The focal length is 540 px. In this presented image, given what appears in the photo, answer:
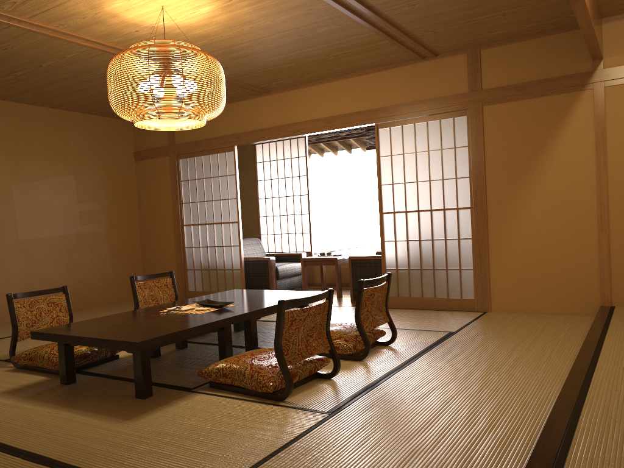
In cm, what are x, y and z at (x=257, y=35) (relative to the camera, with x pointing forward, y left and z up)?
(443, 45, 172)

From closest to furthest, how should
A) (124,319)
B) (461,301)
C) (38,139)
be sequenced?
(124,319), (461,301), (38,139)

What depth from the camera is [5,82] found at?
5370mm

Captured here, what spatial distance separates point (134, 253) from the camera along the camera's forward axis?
7557mm

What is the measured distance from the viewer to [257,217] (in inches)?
340

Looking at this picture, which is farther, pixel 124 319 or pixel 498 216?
pixel 498 216

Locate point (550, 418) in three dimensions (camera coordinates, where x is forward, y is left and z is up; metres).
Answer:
(2.19, -0.97, -0.71)

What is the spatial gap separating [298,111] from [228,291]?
2.35 metres

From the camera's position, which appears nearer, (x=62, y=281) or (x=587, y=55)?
(x=587, y=55)

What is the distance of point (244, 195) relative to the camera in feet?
28.7

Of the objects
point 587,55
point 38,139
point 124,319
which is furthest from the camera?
point 38,139

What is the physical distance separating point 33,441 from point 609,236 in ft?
14.6

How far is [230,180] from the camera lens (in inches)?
413

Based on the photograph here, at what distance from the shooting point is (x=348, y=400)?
283 cm

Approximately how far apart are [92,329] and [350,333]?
1693 millimetres

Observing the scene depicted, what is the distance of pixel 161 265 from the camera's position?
745cm

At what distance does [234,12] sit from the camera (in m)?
3.93

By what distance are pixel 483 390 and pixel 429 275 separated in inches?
199

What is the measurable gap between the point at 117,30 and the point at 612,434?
4127 millimetres

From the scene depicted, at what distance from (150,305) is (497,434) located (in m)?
3.60

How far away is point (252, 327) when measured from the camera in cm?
389

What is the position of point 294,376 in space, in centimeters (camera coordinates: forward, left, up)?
(305, 10, -74)

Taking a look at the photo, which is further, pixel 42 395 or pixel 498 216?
pixel 498 216
